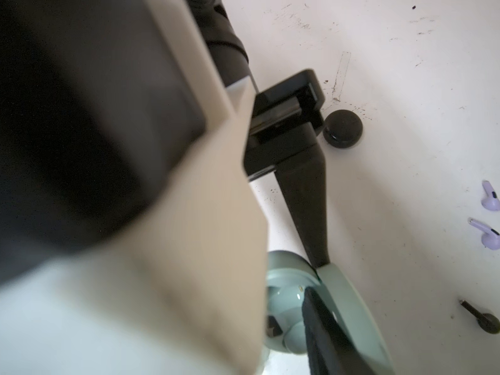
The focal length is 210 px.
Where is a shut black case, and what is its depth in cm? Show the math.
Pixel: (342, 128)
Endpoints: (340, 148), (346, 109)
Size in pixels = √((346 − 340)² + (148 − 109)²) = 39 px
Actual size ≈ 4.8 cm
Distance = focal length × actual size ÷ size in pixels = 210 × 4.8 ÷ 39 = 25.8 cm
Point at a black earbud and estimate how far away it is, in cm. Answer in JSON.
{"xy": [483, 319], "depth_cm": 20.3}
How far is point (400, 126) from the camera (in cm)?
27.9
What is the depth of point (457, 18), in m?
0.321
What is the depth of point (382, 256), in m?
0.236
